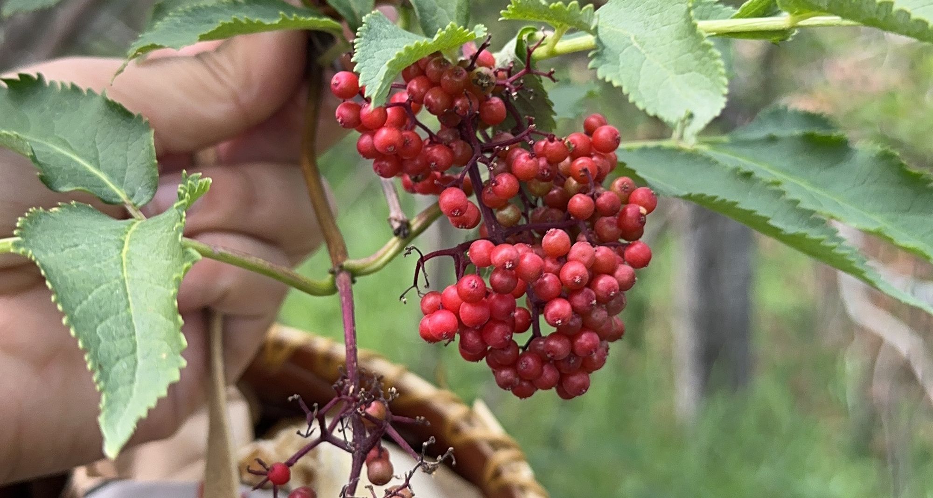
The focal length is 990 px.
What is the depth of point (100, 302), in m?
0.16
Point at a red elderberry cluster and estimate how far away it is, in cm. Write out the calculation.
Pixel: (516, 219)
Opposite edges: (421, 59), (597, 368)
Apparent size = sqrt((597 - 421)**2 + (368 - 59)**2) = 356 px
Actual size ~ 6.8 cm
Depth = focal length * actual size / apparent size = 990 * 6.8 / 356 = 18.9 cm
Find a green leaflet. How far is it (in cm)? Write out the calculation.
Pixel: (117, 298)
Opposite edges: (89, 206), (131, 433)
Apparent size = sqrt((131 - 89)**2 + (433 - 206)**2) = 231 px
Actual size ~ 3.7 cm
Depth = focal length * actual size / apparent size = 990 * 3.7 / 231 = 15.9 cm
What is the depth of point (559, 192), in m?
0.20
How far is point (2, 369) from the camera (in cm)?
23.0
